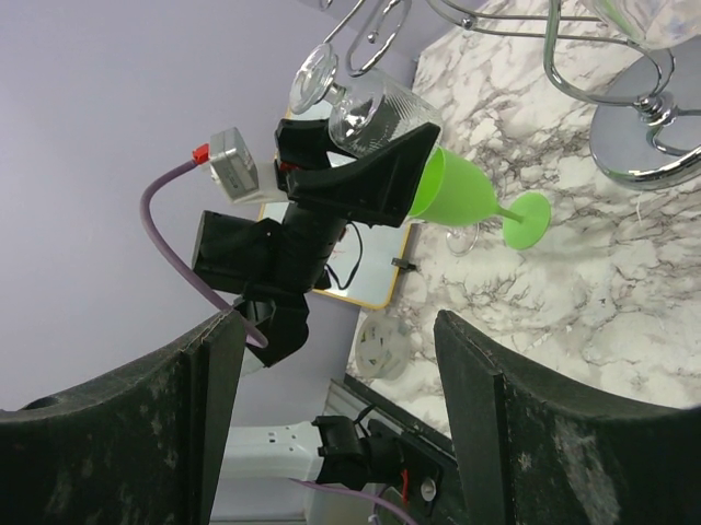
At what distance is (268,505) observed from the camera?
86.3cm

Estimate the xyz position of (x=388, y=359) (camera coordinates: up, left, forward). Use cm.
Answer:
(-15.3, -5.6, 70.3)

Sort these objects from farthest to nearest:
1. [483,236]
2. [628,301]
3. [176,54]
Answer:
[176,54], [483,236], [628,301]

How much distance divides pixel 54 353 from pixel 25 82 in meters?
0.447

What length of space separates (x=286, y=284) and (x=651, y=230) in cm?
35.0

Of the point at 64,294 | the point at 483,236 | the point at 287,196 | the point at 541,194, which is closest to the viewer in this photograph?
the point at 287,196

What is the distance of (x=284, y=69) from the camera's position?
86.5 cm

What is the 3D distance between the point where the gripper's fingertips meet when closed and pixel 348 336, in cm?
79.7

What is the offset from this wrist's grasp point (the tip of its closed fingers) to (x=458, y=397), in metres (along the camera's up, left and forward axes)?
(-0.016, -0.034, -0.034)

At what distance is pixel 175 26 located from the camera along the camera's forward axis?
0.778 meters

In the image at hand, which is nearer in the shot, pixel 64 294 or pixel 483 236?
pixel 483 236

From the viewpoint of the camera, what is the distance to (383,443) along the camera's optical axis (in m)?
0.631

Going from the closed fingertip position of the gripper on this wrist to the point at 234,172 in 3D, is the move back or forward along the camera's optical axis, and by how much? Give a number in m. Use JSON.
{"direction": "forward", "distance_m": 0.175}

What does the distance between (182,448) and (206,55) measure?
865 mm

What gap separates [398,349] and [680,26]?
54.9 cm

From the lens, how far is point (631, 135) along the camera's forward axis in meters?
0.423

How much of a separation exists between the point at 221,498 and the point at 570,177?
2.689 feet

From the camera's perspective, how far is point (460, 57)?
0.783 metres

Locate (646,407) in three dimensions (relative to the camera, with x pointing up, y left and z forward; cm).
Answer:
(-2.2, -4.6, 6.6)

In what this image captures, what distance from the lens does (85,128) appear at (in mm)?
725

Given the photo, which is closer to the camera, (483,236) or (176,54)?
(483,236)

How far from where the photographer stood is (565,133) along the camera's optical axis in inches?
20.62

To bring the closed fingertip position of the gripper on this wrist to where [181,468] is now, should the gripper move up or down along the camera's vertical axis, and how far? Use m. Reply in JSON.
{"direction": "down", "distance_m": 0.026}

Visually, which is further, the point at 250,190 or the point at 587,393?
the point at 250,190

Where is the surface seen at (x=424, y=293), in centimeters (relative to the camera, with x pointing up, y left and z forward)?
(-4.6, -11.6, 70.7)

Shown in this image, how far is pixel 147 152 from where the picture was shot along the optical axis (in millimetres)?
765

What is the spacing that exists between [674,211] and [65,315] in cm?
86.1
